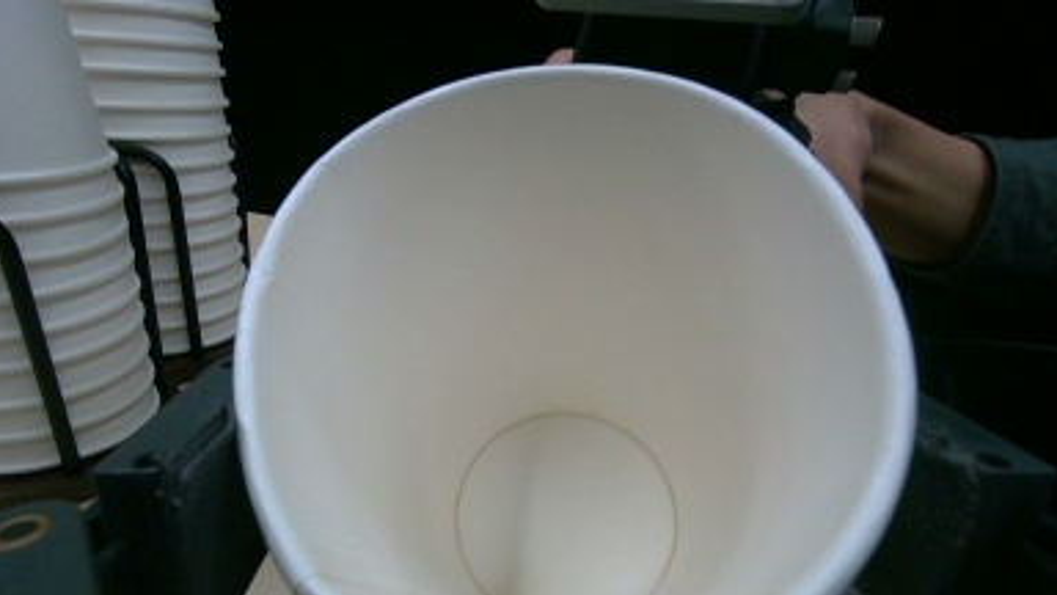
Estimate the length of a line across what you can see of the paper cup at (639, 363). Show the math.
Physical span ≈ 7.4 cm
Opposite edges: (235, 363), (912, 363)
Span in the image = 912 - 235 = 677 px
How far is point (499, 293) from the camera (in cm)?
11.0
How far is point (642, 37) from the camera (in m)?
0.139
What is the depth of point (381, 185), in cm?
8.6
